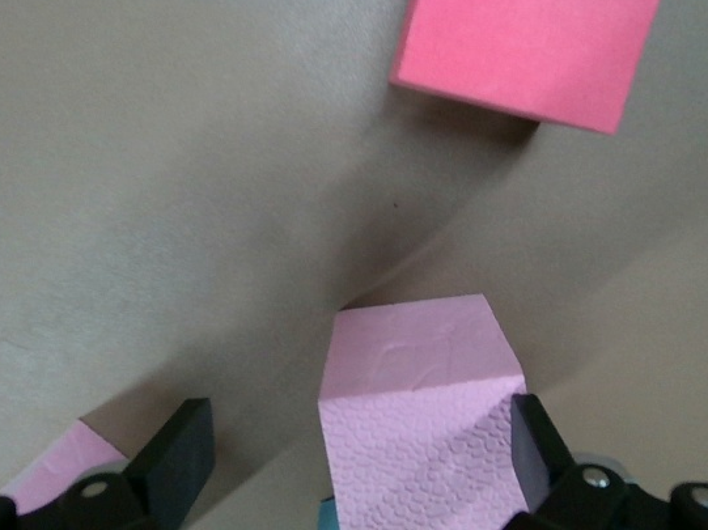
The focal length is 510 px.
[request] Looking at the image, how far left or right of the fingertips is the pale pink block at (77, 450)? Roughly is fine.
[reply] Left 12 centimeters
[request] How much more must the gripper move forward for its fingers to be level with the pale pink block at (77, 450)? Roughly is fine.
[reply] About 4 centimeters
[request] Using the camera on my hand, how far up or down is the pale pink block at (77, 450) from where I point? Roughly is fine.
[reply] Down 4 centimeters
